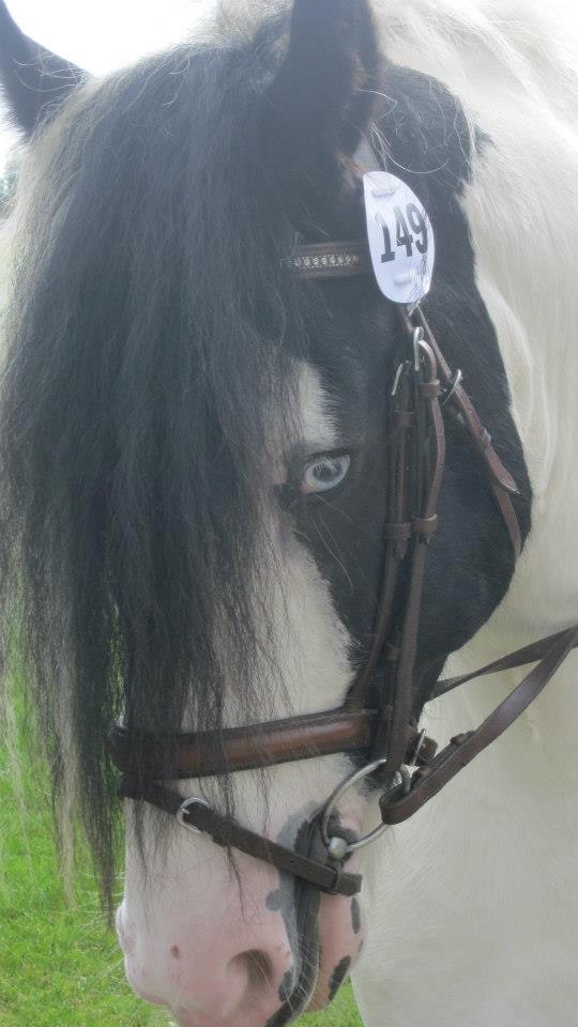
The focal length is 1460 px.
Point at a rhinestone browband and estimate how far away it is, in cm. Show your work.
Location: (329, 260)
Endpoints: (283, 262), (370, 258)
Span in the image = √((370 - 283)² + (262 - 258)²) = 87 px
Physical span ≈ 6.0 cm
Depth = focal length × physical span / span in the image = 1460 × 6.0 / 87 = 100.7 cm
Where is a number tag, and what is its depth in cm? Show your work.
Location: (398, 238)
Endpoints: (382, 171), (413, 302)
Span in the image = √((413 - 382)² + (302 - 171)²) = 135 px
Physical span ≈ 9.3 cm
Depth = focal length × physical span / span in the image = 1460 × 9.3 / 135 = 100.6 cm
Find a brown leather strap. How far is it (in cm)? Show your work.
Location: (420, 548)
Endpoints: (394, 769), (410, 323)
Span in the image = √((410 - 394)² + (769 - 323)²) = 446 px
Physical span ≈ 31.5 cm
Depth = focal length × physical span / span in the image = 1460 × 31.5 / 446 = 103.1 cm
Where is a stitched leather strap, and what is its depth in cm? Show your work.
Location: (253, 745)
Endpoints: (111, 757), (429, 738)
Span in the image = √((429 - 111)² + (757 - 738)²) = 319 px
Physical span ≈ 21.2 cm
Depth = focal length × physical span / span in the image = 1460 × 21.2 / 319 = 97.0 cm
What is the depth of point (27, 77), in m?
1.07
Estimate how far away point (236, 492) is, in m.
0.94
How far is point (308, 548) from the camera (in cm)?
98.6
